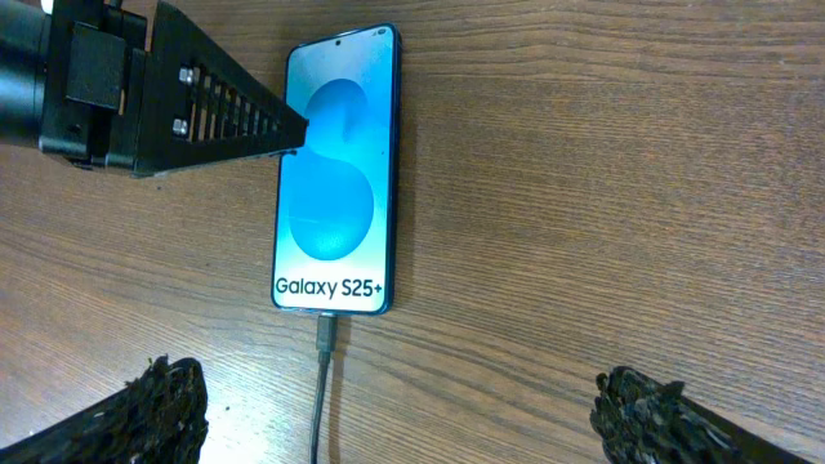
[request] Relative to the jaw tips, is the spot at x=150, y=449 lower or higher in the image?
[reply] lower
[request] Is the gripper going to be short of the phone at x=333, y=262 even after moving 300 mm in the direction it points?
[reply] no
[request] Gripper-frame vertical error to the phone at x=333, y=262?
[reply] down: 0.038 m
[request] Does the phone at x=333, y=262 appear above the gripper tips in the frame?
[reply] yes
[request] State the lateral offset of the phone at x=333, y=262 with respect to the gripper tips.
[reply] left: 0.041 m
